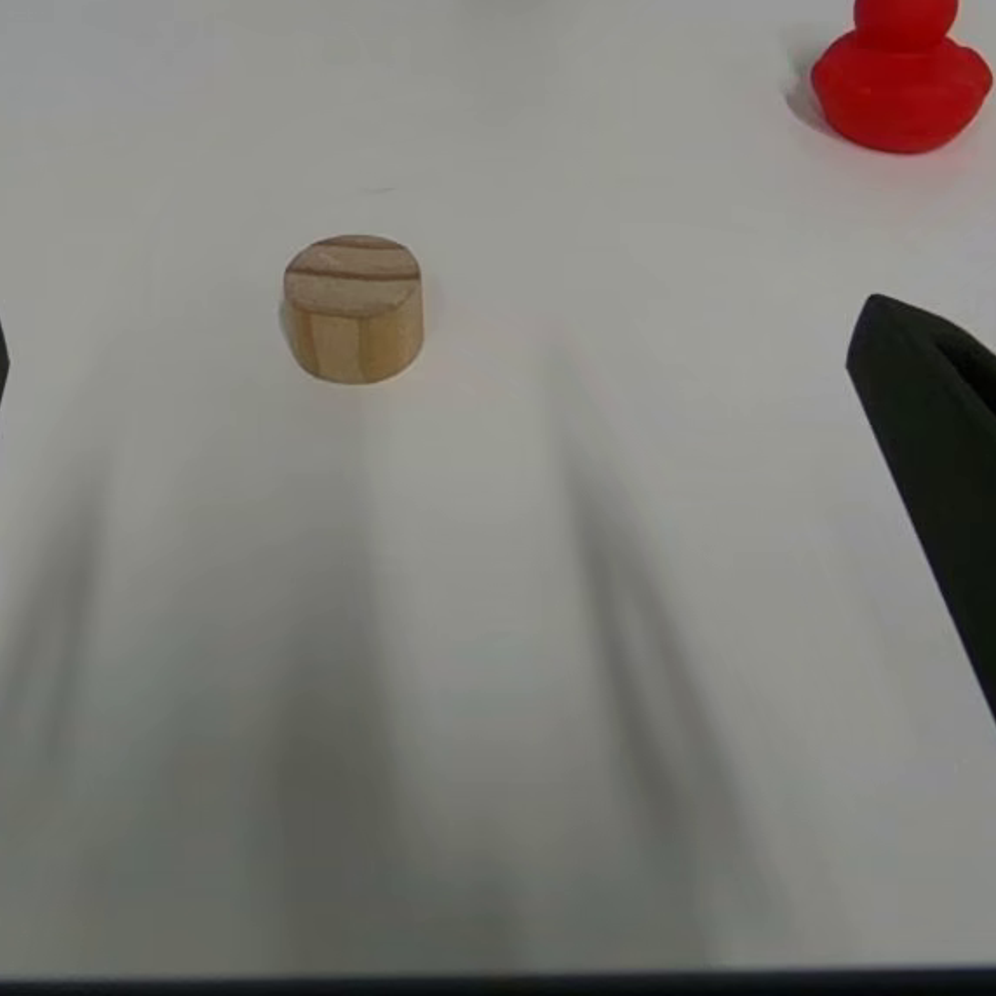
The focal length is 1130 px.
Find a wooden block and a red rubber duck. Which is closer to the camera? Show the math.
Wooden block: at (352, 275), depth ≈ 25.8 cm
Red rubber duck: at (902, 84), depth ≈ 29.8 cm
Depths: 25.8 < 29.8
Closer to the camera: wooden block
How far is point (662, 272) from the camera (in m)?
0.285
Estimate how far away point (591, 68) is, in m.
0.363
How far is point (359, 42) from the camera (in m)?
0.391
